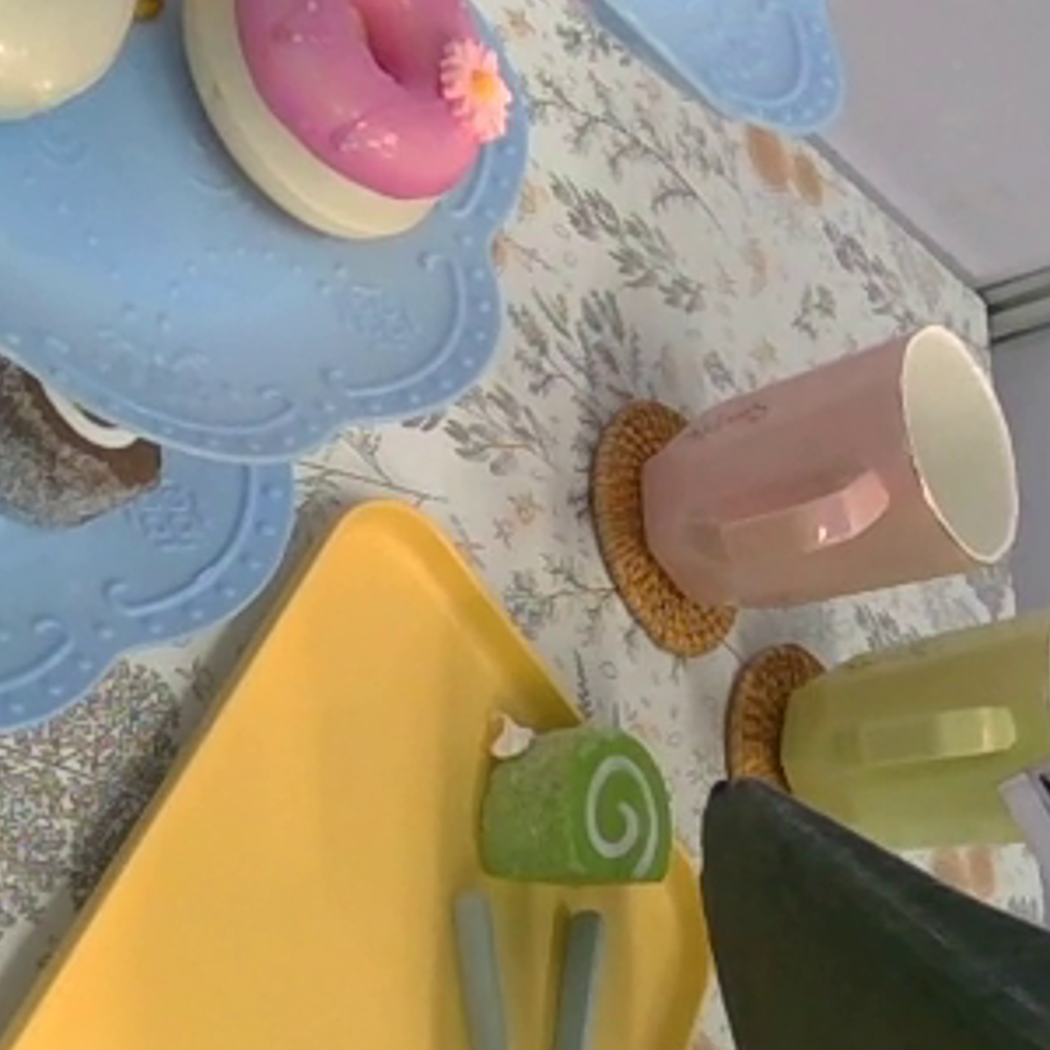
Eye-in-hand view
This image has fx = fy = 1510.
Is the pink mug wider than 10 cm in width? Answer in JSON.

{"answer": false}

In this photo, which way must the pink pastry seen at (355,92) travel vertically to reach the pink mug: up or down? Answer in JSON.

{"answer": "down"}

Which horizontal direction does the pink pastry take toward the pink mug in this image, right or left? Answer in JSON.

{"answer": "right"}

